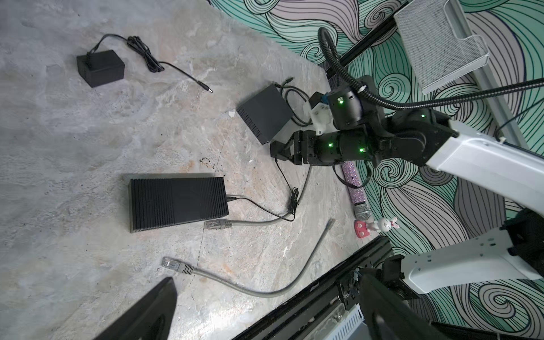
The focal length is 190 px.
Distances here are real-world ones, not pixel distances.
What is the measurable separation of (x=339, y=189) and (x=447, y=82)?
0.444 metres

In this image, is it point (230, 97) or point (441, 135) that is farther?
point (230, 97)

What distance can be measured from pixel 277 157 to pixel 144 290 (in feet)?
1.131

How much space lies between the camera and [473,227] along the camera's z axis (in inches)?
23.69

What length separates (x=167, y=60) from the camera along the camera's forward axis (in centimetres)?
38.1

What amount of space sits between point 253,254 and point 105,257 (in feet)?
0.745

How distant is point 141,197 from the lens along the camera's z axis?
0.862 ft

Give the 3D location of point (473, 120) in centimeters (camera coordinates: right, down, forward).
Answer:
(63.7, -15.9, 59.1)

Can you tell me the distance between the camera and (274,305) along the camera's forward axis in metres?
0.369

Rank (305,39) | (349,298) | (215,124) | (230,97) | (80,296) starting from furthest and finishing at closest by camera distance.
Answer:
(305,39), (349,298), (230,97), (215,124), (80,296)

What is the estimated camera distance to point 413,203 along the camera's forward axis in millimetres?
713

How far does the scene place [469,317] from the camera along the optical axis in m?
0.609

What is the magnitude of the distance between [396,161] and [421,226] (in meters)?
0.237

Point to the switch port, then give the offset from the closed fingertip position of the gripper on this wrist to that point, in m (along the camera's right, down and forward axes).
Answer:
[225, 197], offset (-0.074, -0.013, 0.248)

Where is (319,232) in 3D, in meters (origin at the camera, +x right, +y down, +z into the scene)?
(0.139, 0.146, 0.516)

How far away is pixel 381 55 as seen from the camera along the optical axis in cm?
76.8

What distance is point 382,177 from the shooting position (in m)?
0.784

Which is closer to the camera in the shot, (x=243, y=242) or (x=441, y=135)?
(x=441, y=135)
